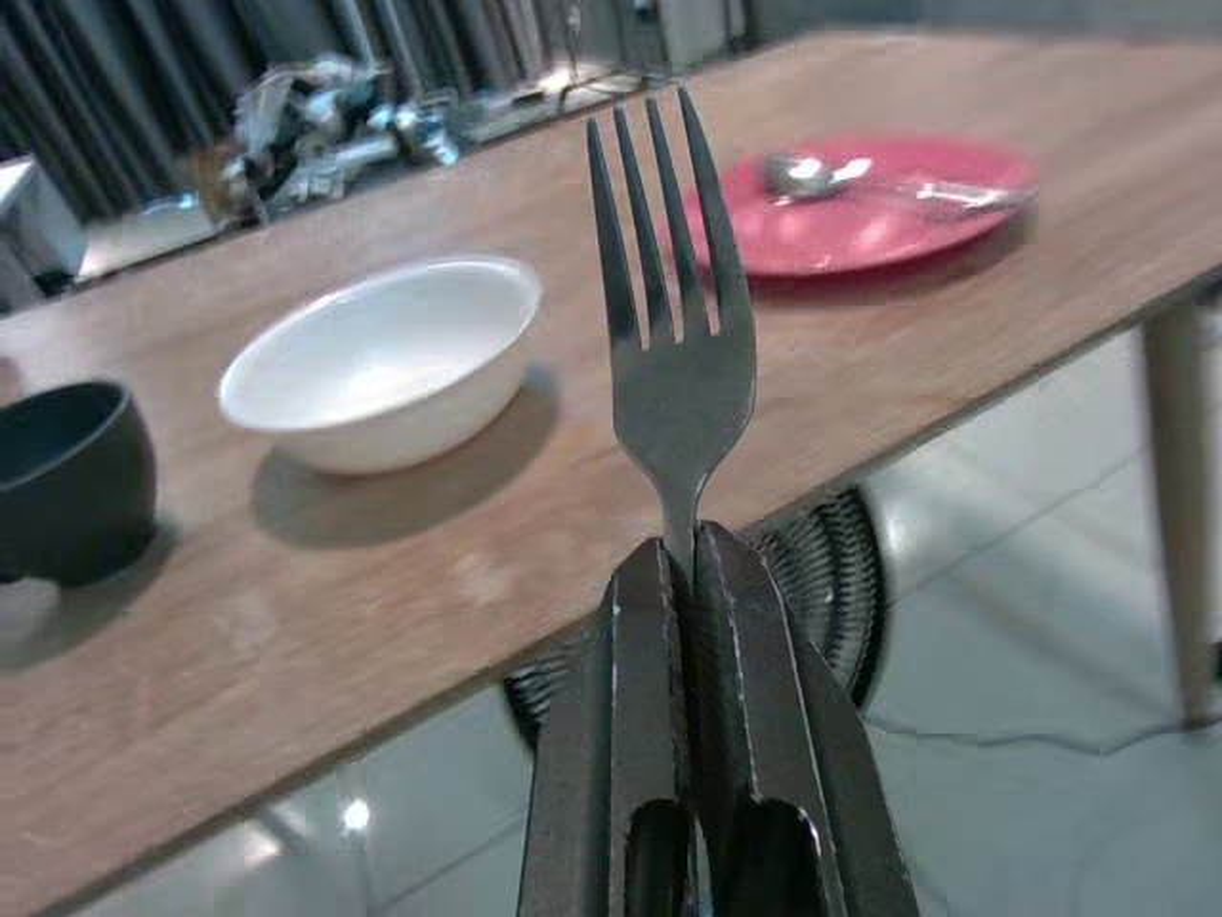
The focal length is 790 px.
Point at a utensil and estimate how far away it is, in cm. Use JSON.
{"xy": [795, 176], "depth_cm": 50.9}
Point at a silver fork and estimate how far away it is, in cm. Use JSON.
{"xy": [684, 392], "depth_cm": 12.2}
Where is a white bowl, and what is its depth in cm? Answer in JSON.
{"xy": [392, 367], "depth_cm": 41.2}
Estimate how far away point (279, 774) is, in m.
0.24
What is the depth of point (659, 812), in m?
0.06
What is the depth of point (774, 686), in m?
0.07
